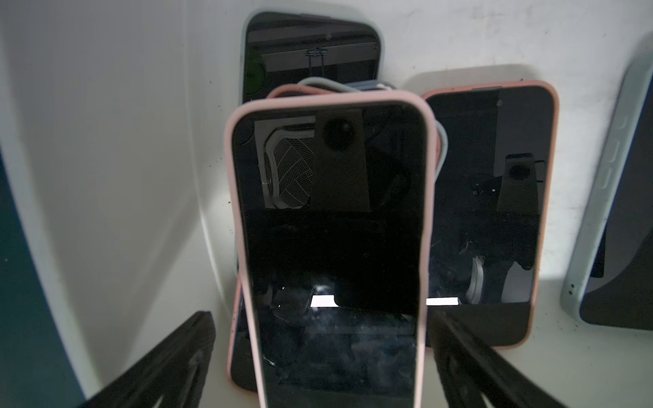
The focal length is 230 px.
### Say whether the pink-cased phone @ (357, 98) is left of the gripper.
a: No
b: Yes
a

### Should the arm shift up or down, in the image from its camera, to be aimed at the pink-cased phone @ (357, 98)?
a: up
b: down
a

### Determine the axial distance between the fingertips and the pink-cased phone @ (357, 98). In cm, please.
2.4 centimeters

